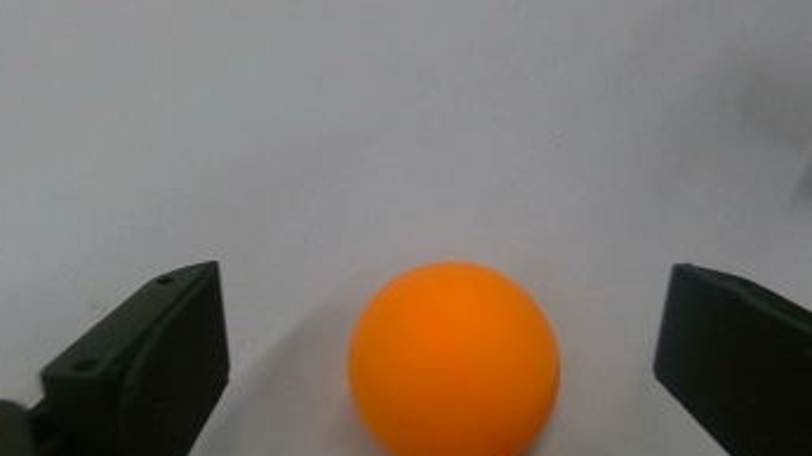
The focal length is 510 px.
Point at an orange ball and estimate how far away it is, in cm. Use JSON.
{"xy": [455, 367], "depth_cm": 8.3}
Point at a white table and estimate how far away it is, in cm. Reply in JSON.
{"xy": [361, 121], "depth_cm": 16.2}
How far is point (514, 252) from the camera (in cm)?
14.1
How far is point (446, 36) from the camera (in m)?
0.190
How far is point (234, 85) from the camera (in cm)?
16.5
